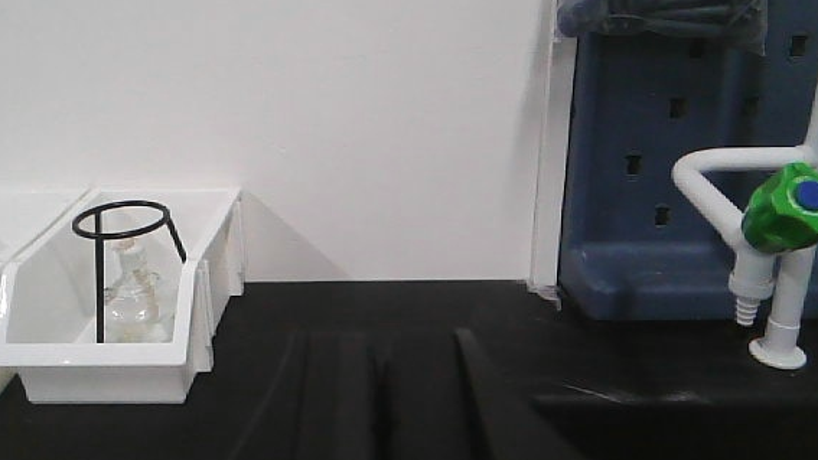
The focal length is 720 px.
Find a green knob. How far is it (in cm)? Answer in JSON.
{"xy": [789, 206], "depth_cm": 37.9}
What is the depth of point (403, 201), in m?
0.757
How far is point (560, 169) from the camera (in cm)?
72.8
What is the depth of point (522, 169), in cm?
74.3
